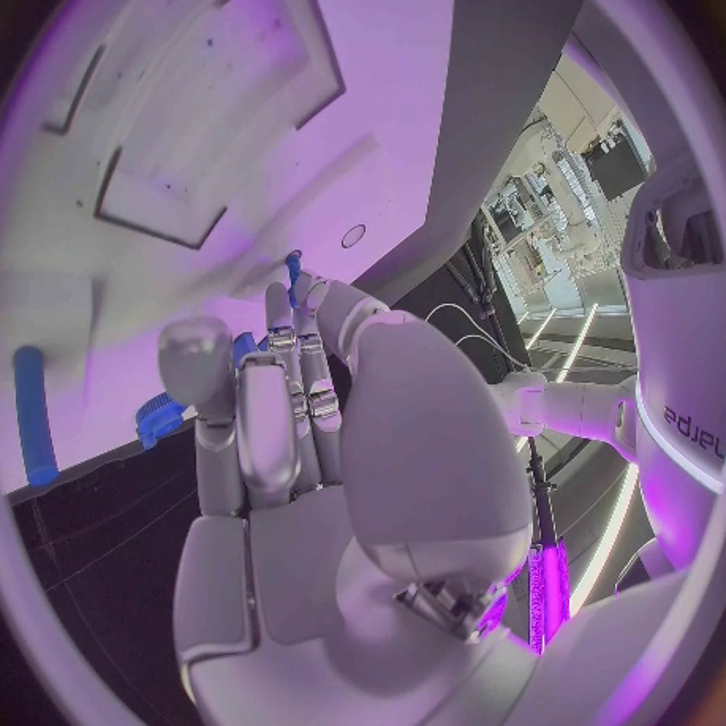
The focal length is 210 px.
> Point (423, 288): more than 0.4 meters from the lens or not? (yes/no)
yes
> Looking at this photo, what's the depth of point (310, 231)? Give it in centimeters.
Roughly 12 centimeters.
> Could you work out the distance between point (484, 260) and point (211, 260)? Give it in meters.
About 0.71 meters apart.
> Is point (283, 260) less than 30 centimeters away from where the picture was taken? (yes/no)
yes
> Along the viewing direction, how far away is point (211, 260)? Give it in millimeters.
Roughly 87 millimeters from the viewpoint.
